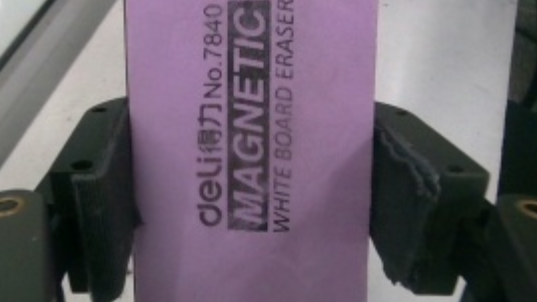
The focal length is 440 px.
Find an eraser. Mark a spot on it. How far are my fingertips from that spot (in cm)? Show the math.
Where the fingertips would meet: pixel (237, 155), depth ≈ 10.8 cm
Eraser: pixel (250, 5), depth ≈ 8.5 cm
Ahead = object depth − fingertip depth = 8.5 − 10.8 = -2.3 cm
Right of the fingertips ≈ 0.2 cm
Down from the fingertips ≈ -2.9 cm
Distance = √(ahead² + right² + down²) = √((-2.3)² + 0.2² + (-2.9)²) = 3.7 cm
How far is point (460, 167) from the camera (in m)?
0.07
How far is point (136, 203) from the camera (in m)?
0.10
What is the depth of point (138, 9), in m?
0.09
